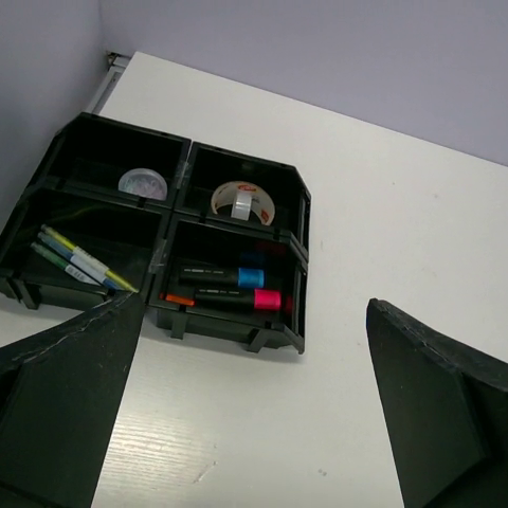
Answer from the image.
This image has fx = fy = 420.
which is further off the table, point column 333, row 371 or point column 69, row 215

Point column 69, row 215.

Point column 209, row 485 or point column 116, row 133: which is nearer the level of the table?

Point column 209, row 485.

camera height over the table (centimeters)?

46.4 centimeters.

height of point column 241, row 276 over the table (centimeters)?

1.8 centimeters.

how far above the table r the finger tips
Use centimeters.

33.1 centimeters.

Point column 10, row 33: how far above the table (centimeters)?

15.5 centimeters.

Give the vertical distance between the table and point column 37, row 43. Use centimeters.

11.7 centimeters.

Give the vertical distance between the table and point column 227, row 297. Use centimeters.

1.7 centimeters.

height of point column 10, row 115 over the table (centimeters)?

8.1 centimeters.

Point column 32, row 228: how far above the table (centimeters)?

2.2 centimeters.

